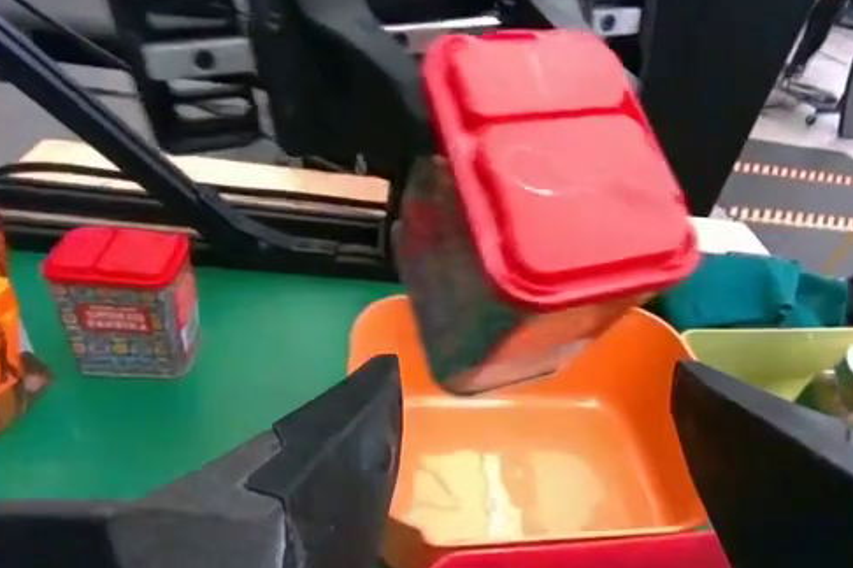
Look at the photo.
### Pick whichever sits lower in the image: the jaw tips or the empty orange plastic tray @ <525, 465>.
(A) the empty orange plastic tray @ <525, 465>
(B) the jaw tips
A

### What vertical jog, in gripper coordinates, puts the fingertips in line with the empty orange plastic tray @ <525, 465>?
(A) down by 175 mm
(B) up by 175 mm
A

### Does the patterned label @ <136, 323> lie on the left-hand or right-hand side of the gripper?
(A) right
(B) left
B

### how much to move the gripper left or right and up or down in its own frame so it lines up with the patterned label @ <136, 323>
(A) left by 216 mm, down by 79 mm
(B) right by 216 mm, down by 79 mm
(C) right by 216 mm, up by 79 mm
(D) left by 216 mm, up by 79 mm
A

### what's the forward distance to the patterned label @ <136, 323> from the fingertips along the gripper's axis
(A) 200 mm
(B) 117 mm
A

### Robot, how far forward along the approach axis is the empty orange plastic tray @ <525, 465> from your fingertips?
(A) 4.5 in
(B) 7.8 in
B

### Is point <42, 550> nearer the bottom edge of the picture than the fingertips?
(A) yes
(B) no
A

